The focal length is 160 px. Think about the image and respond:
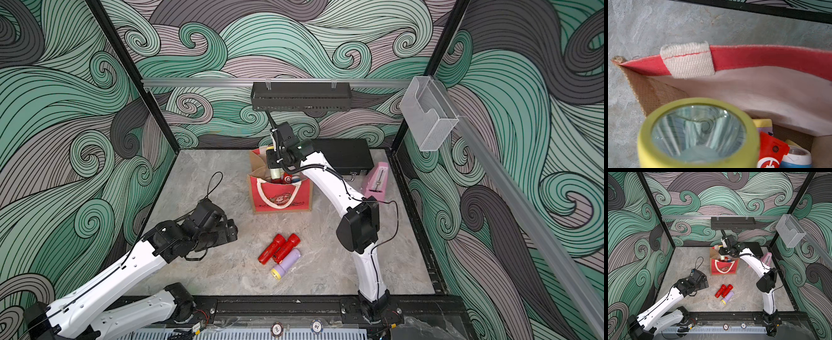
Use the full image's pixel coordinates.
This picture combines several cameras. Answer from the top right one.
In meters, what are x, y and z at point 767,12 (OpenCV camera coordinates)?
(0.110, -0.159, 0.416)

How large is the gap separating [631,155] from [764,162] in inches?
11.16

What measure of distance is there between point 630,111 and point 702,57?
323 mm

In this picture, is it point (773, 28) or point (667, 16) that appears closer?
point (773, 28)

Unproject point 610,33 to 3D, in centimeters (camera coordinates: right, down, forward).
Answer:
(-32.1, -13.8, 43.4)

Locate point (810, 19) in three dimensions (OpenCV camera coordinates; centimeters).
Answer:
(19.4, -13.3, 39.8)

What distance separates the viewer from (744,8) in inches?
16.77

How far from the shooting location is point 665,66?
0.123 meters

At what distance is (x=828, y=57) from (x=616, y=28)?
0.511 metres

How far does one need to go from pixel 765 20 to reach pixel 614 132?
431 mm

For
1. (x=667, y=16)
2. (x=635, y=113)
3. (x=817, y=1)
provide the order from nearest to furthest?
(x=635, y=113)
(x=817, y=1)
(x=667, y=16)

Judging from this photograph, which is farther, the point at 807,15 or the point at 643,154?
the point at 807,15

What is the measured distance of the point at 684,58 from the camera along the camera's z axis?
118 mm

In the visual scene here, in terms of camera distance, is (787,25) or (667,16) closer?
(787,25)

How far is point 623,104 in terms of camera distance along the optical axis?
365 millimetres

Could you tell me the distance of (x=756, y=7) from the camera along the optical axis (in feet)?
1.393

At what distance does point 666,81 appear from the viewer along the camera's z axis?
0.456 ft

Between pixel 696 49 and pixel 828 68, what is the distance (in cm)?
8.3

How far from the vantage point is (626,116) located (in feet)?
1.162

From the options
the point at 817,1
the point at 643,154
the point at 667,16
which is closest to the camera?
the point at 643,154

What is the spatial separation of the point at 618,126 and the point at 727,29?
34.0 centimetres

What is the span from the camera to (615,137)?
0.341 meters

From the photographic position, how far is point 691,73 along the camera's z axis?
13.0 cm
